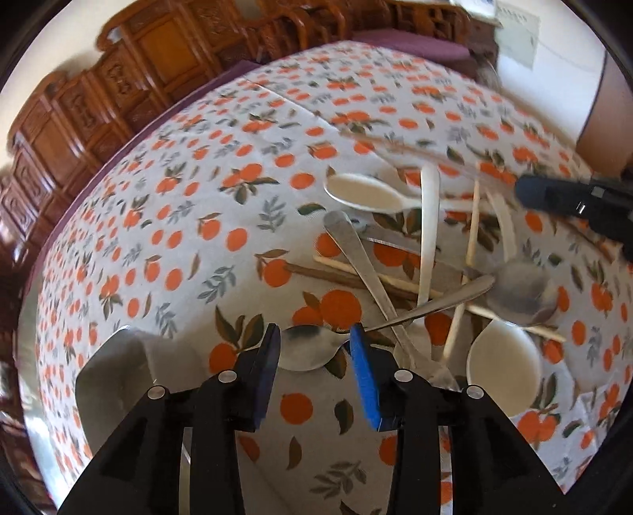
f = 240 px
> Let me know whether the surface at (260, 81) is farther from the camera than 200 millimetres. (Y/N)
Y
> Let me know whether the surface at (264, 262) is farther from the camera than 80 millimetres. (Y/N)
Y
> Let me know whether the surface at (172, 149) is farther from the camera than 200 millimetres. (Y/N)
Y
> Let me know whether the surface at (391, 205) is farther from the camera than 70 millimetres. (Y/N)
Y
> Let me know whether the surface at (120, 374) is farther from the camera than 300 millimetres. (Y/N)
N
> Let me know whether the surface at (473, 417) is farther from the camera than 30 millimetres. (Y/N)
Y
